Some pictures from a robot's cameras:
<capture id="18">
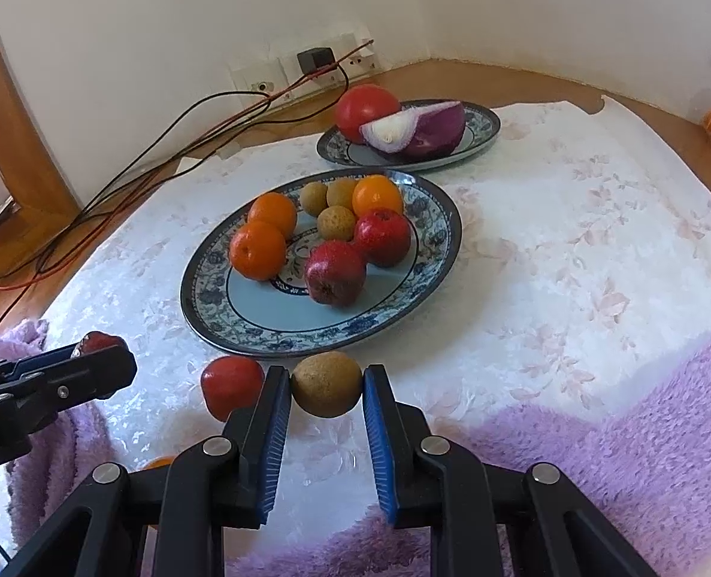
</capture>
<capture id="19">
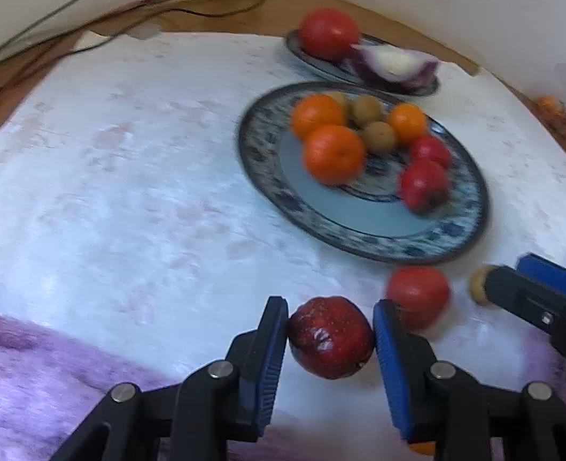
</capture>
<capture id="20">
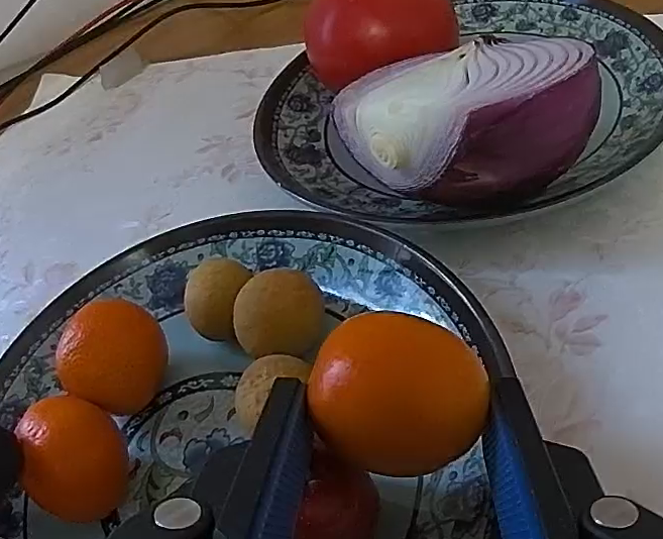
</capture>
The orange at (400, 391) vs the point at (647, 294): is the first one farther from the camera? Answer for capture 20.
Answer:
no
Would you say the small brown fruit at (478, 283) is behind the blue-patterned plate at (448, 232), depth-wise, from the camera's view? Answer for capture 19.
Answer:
no
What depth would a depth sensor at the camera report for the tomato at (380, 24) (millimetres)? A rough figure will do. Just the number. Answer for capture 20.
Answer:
230
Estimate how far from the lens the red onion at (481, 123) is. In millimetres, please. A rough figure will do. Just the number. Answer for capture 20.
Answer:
152
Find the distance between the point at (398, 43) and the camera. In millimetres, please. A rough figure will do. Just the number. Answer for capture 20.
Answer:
229
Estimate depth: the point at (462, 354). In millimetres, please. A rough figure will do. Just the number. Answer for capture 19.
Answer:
141
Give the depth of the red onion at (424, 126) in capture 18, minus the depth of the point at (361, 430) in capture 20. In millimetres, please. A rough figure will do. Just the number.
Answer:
132
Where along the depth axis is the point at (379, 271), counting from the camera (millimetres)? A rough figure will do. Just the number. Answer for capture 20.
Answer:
181
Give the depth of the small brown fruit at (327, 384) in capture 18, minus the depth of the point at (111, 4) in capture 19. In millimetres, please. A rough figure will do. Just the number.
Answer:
-244
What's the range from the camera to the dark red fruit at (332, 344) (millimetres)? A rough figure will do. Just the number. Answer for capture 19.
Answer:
101
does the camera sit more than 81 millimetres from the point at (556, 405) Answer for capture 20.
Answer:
yes
